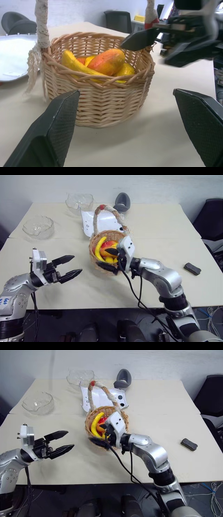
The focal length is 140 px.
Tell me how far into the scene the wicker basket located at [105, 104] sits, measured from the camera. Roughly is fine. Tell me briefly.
Looks like 196 mm.
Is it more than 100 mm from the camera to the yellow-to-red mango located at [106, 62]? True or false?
True
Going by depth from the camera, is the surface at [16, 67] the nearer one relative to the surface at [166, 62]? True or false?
False
